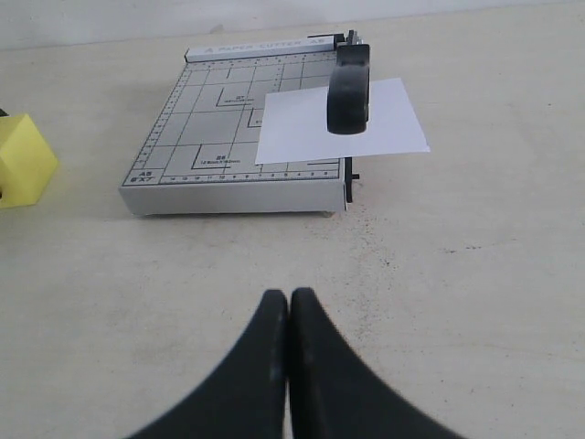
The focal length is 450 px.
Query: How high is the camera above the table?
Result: 25.6 cm
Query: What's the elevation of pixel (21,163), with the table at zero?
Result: 3.7 cm
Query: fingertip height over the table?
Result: 15.1 cm
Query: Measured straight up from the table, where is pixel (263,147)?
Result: 3.8 cm
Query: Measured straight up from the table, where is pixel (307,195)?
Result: 2.5 cm
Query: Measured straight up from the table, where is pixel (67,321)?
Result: 0.0 cm
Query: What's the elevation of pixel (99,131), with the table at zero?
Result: 0.0 cm
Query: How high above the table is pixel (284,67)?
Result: 3.7 cm
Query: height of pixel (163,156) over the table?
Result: 3.8 cm
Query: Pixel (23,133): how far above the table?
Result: 5.2 cm
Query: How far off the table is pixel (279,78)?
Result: 3.7 cm
